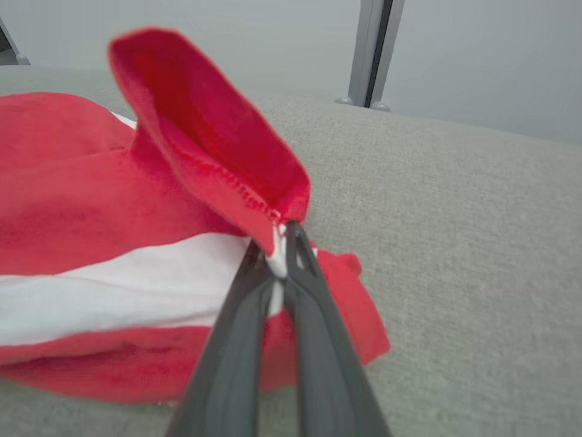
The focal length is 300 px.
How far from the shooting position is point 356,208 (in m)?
0.185

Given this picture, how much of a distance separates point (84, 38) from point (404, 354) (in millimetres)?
944

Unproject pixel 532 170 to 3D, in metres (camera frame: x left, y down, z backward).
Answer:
(-0.185, -0.036, -0.226)

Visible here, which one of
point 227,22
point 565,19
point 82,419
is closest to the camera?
point 82,419

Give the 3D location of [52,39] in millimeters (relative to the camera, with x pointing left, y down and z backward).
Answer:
(630, -473, -734)

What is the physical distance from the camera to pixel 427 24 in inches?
17.92

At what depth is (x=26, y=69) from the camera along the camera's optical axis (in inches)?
15.84

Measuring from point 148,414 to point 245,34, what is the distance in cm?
62.4

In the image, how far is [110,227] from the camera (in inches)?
5.34

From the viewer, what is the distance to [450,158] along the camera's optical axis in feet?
0.763

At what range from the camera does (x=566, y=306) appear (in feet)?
0.466

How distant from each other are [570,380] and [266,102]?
0.984 ft

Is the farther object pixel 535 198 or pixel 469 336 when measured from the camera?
pixel 535 198

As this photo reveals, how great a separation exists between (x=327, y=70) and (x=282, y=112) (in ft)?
1.088

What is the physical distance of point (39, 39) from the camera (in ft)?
2.459

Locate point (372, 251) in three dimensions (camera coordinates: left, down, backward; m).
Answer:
(-0.044, 0.018, -0.162)

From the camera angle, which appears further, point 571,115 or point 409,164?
point 571,115

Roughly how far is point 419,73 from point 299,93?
0.738ft

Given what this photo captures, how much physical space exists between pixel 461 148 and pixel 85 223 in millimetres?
270

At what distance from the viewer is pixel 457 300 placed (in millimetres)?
143

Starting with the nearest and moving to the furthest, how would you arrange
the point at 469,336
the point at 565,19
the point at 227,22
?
the point at 469,336 → the point at 565,19 → the point at 227,22

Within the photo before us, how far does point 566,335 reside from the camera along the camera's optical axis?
13.2cm

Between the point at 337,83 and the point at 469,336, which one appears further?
the point at 337,83
